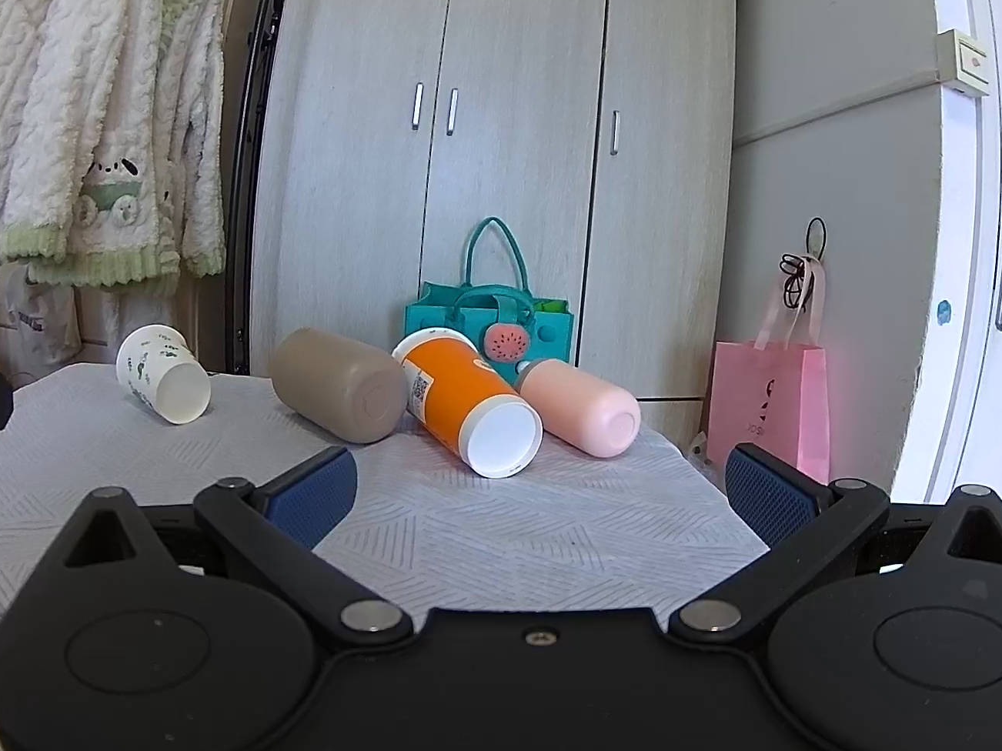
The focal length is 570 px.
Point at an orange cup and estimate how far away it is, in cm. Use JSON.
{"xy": [461, 401], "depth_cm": 39.1}
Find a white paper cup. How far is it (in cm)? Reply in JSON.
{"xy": [157, 366], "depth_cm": 37.2}
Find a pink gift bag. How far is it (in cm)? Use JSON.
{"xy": [769, 387], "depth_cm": 99.1}
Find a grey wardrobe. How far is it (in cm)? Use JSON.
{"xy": [521, 53], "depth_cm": 111.5}
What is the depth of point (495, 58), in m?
1.104
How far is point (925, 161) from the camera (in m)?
0.692
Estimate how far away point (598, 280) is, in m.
1.233
